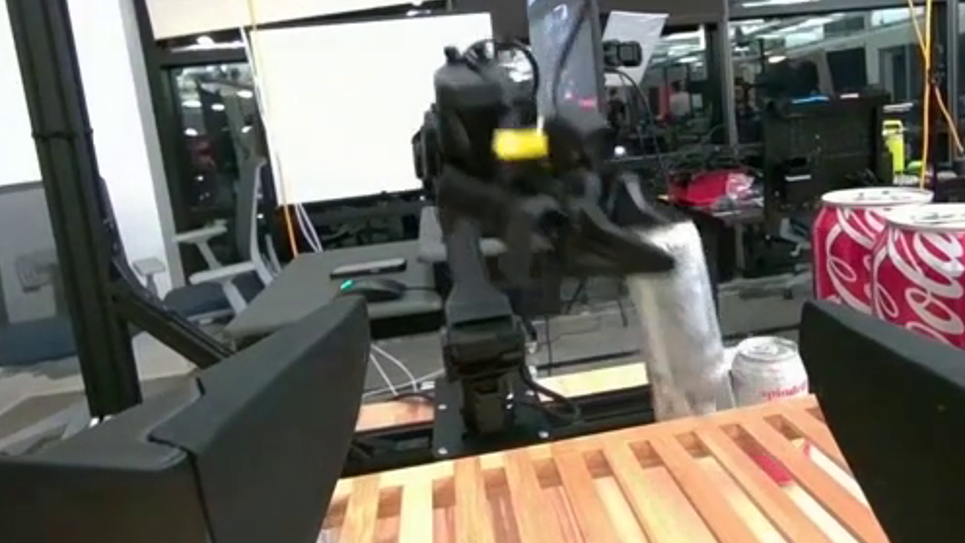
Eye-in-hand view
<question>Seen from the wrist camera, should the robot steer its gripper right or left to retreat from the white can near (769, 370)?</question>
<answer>Left</answer>
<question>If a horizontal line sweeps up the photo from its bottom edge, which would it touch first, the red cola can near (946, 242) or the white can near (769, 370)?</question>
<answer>The white can</answer>
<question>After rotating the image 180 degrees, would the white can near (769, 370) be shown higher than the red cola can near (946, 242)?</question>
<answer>Yes</answer>
